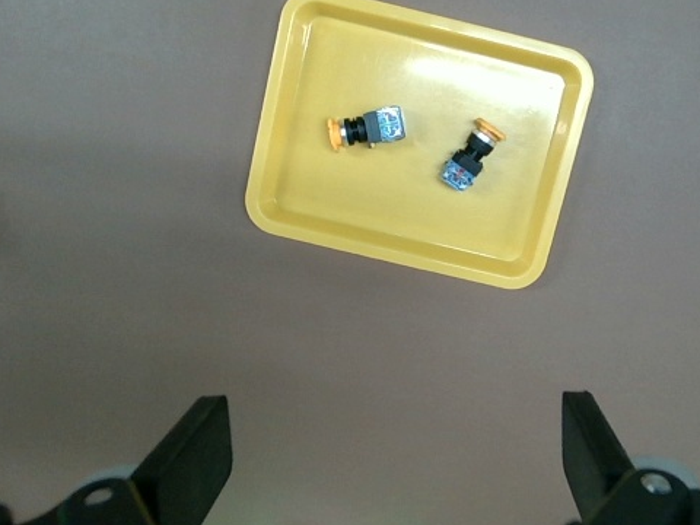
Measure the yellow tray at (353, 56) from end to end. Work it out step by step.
Real size ≈ 33.0 cm
Edge pixels: (265, 103), (568, 176)
Apparent size = √((568 - 265)² + (176 - 103)²) = 312 px
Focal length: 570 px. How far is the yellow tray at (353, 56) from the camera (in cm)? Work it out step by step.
Distance = focal length × real size / apparent size = 570 × 33.0 / 312 = 60.3 cm
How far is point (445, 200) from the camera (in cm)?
63.1
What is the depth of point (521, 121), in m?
0.618
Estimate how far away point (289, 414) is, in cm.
66.6
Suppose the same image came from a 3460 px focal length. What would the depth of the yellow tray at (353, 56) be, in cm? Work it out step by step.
Distance = focal length × real size / apparent size = 3460 × 33.0 / 312 = 366.0 cm
